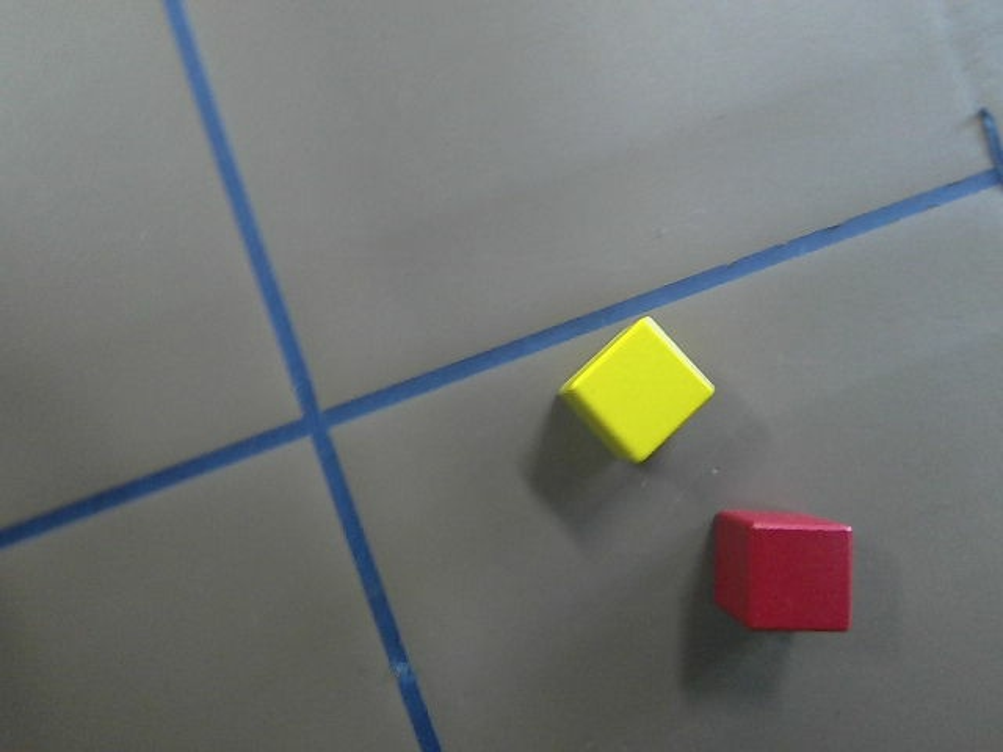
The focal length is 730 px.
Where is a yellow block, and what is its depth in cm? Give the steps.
Location: (638, 390)
Edges: (594, 431), (681, 350)
Size in the image = sqrt((681 - 594)**2 + (431 - 350)**2) = 119 px
Physical size ~ 5.6 cm
Distance = focal length * physical size / size in the image = 730 * 5.6 / 119 = 34.4 cm
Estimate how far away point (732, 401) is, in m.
0.388
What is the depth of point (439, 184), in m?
0.387
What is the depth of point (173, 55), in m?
0.383
